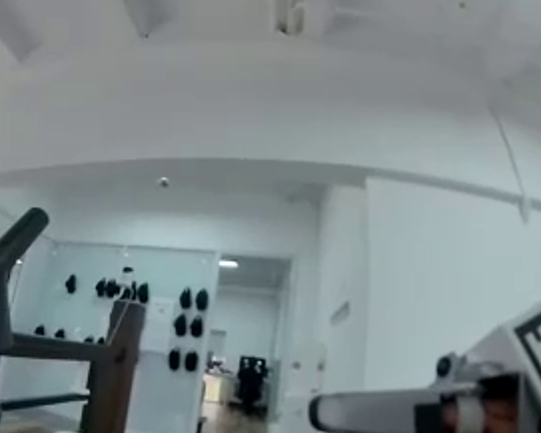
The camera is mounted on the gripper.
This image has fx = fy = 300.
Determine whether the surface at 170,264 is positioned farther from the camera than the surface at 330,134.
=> yes
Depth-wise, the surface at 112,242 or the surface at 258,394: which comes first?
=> surface at 112,242
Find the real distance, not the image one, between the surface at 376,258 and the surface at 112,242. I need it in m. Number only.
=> 3.52
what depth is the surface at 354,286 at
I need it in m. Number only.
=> 1.96
